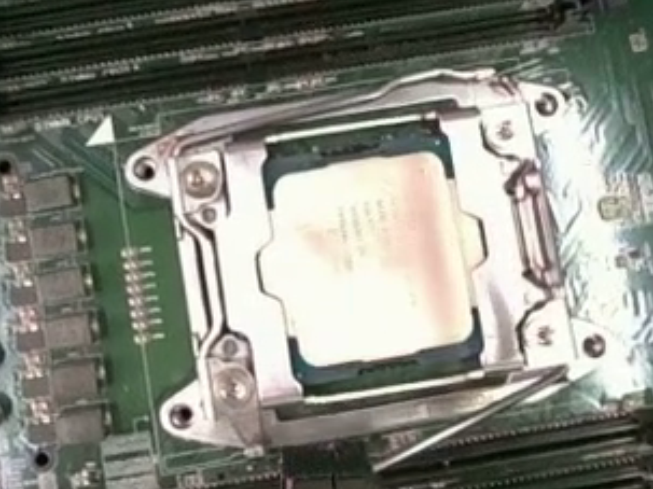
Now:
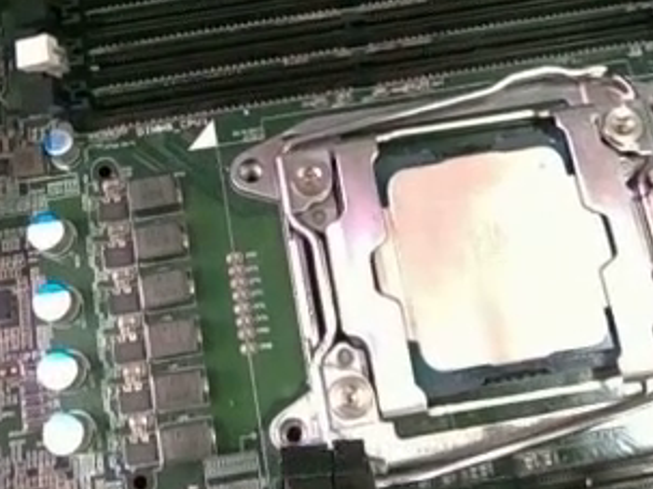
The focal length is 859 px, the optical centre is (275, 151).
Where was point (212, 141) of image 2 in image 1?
[108, 136]
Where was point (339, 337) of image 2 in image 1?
[224, 331]
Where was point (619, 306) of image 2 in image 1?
[486, 306]
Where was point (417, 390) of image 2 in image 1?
[294, 381]
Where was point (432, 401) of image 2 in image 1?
[307, 390]
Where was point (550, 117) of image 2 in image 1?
[436, 120]
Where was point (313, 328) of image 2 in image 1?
[201, 321]
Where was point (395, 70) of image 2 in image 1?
[289, 66]
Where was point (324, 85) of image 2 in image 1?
[218, 81]
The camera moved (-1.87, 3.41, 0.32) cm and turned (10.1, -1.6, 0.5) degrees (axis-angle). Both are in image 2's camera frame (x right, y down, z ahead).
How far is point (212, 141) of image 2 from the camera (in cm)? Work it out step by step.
Same point in image 1: (108, 136)
Lens distortion: small
With the camera's turn undone = (108, 136) rotated by (-10.1, 1.6, -0.5) degrees = (131, 290)
Shift in y = 290 - 141 = 149 px
Pixels from centre = 290 - 151 = 139 px
Depth = (focal length × move down - pixels from centre × move ahead) / shift = (859 × 3.41 - 139 × 0.32) / 149 = (2929.19 - 44.48) / 149 = 2884.71 / 149 = 19.4 cm
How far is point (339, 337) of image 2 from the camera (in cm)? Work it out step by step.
Same point in image 1: (224, 331)
Lens distortion: small
With the camera's turn undone = (224, 331) rotated by (-10.1, 1.6, -0.5) degrees = (248, 497)
Shift in y = 497 - 337 = 160 px
Pixels from centre = 497 - 151 = 346 px
Depth = (focal length × move down - pixels from centre × move ahead) / shift = (859 × 3.41 - 346 × 0.32) / 160 = (2929.19 - 110.72) / 160 = 2818.47 / 160 = 17.6 cm
